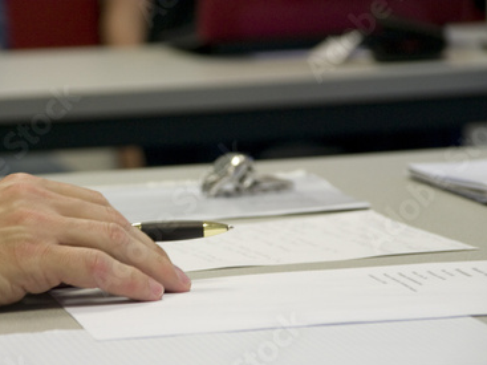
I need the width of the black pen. It's about 1.4 centimetres across.
